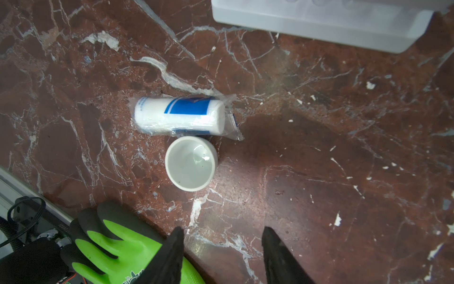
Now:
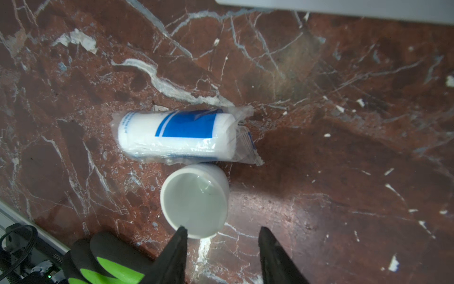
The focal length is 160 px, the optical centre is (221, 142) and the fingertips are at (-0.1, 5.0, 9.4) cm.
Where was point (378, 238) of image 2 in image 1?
[327, 200]
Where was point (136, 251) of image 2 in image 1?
[137, 219]
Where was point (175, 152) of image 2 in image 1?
[178, 125]
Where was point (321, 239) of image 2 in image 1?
[286, 202]
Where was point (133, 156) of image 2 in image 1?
[145, 129]
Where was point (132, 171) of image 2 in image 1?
[139, 147]
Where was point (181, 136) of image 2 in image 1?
[184, 114]
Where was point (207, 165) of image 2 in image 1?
[201, 137]
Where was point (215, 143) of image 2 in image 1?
[208, 119]
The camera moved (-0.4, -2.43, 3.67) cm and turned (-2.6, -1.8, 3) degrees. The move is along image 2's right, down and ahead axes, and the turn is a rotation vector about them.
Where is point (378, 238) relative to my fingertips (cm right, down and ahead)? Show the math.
Match in image 1: (327, 200)
Lens distortion: small
Without the rotation = (327, 200) rotated by (2.6, 1.8, -3) degrees = (336, 187)
Parallax in y = 187 - 238 = -51 px
Pixels from centre = 187 - 142 = 45 px
Depth = (focal length * move down - pixels from centre * move ahead) / parallax = (160 * (-2.43) - 45 * 3.67) / (-51) = (-388.8 - 165.15) / (-51) = -553.95 / (-51) = 10.9 cm
Right of the camera ≈ 10.8 cm
Down from the camera ≈ 6.1 cm
From the fingertips = (right, down, depth) - fingertips = (10.8, 6.1, 10.9) - (-0.1, 5.0, 9.4) = (10.9, 1.1, 1.5) cm
Would the fingertips close on that exact spot? no
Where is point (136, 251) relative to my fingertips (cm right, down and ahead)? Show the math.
Match in image 1: (137, 219)
Lens distortion: small
Without the rotation = (137, 219) rotated by (2.6, 1.8, -3) degrees = (149, 213)
Parallax in y = 213 - 251 = -38 px
Pixels from centre = 213 - 142 = 71 px
Depth = (focal length * move down - pixels from centre * move ahead) / parallax = (160 * (-2.43) - 71 * 3.67) / (-38) = (-388.8 - 260.57) / (-38) = -649.37 / (-38) = 17.1 cm
Right of the camera ≈ -9.0 cm
Down from the camera ≈ 10.9 cm
From the fingertips = (right, down, depth) - fingertips = (-9.0, 10.9, 17.1) - (-0.1, 5.0, 9.4) = (-8.9, 5.9, 7.7) cm
Would the fingertips close on that exact spot? no
